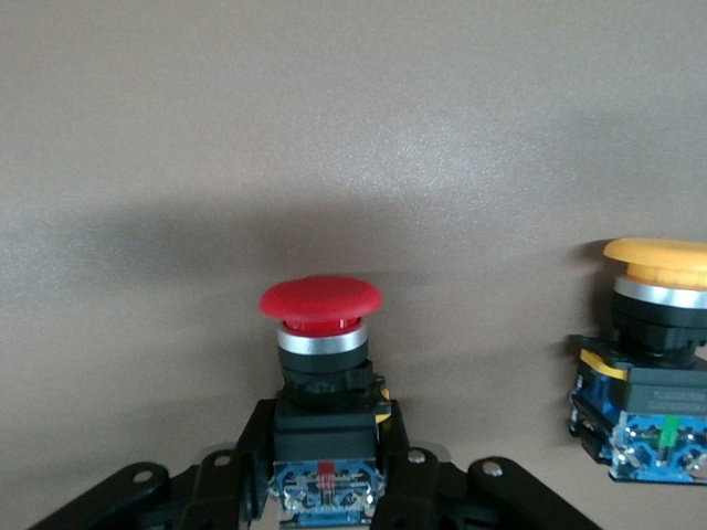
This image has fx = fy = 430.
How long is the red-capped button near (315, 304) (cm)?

3.6 centimetres

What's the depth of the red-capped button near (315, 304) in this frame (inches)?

4.9 inches

